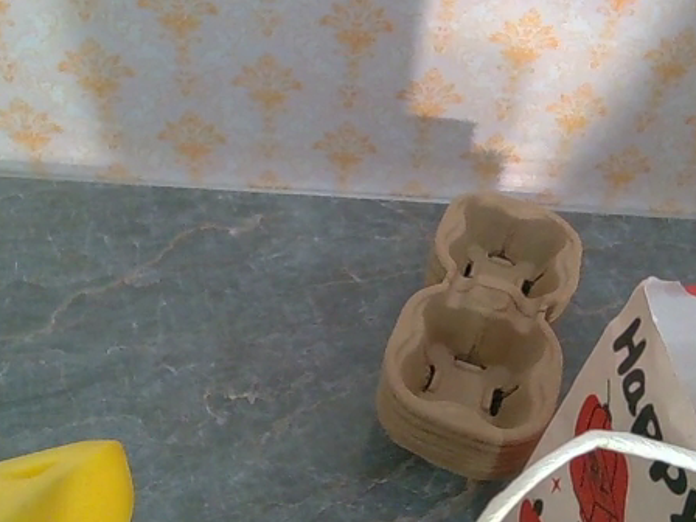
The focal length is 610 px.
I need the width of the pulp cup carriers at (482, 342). 0.105 metres
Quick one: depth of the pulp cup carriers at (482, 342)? 0.415 metres
